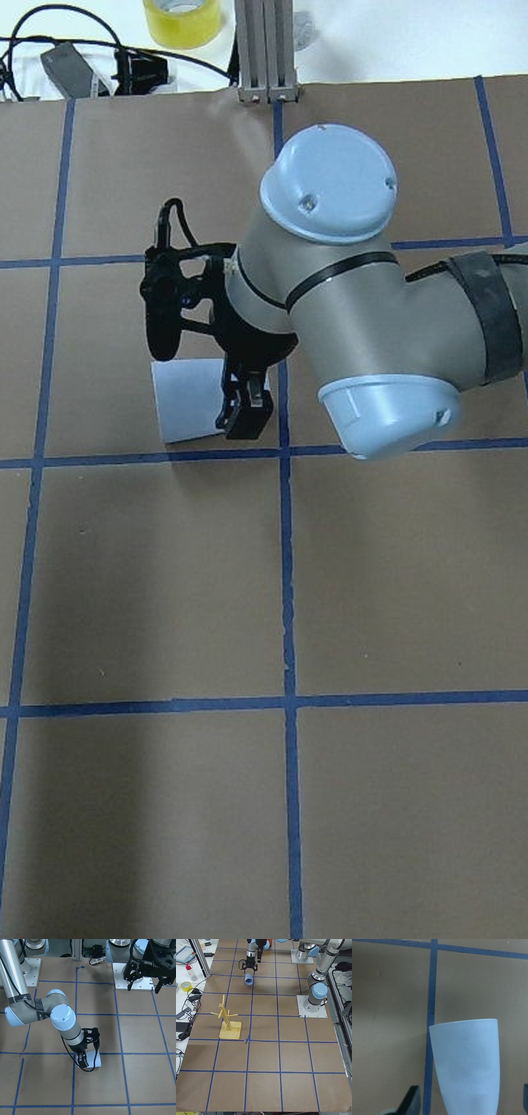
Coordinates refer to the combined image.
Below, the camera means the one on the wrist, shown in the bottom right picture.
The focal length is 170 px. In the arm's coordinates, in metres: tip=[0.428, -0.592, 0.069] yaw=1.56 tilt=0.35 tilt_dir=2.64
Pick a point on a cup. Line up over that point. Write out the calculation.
Cup: pixel (466, 1067)
Going straight down, the gripper lands at: (468, 1087)
Error right in the picture ~ -0.002 m
Error up in the picture ~ 0.019 m
Picture right, in the arm's axes = (cos(yaw), sin(yaw)) = (cos(1.56), sin(1.56)) = (0.011, 1.000)
Picture up, in the arm's axes = (-sin(yaw), cos(yaw)) = (-1.000, 0.011)
Move = error right * picture right + error up * picture up = -0.002 * (0.011, 1.000) + 0.019 * (-1.000, 0.011) = (-0.019, -0.002) m
Goal = tip + move = (0.428, -0.592) + (-0.019, -0.002) = (0.409, -0.594) m
Distance to move = sqrt((-0.019)**2 + (-0.002)**2) = 0.019 m
Lined up already (within 0.02 m)? 0.019 < 0.02, so yes
